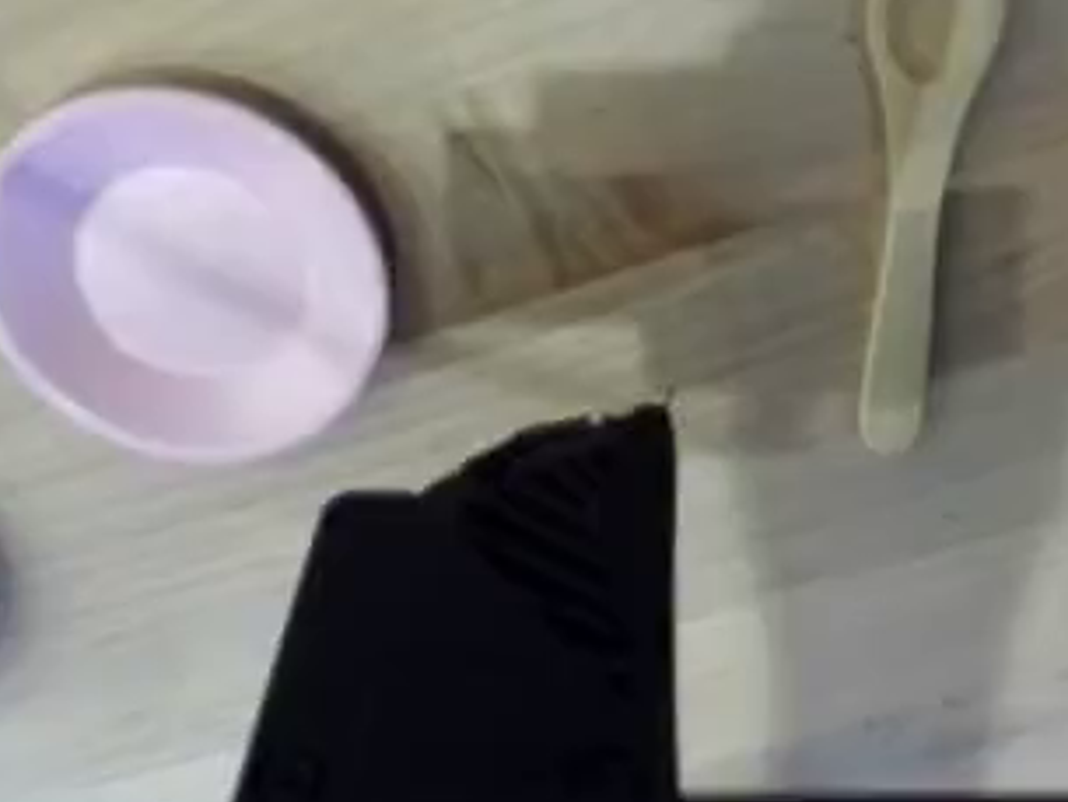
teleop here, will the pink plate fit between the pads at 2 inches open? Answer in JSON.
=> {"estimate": false}
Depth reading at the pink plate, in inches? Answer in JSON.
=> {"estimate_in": 10.0}
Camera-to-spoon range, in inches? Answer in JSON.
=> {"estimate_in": 9.4}
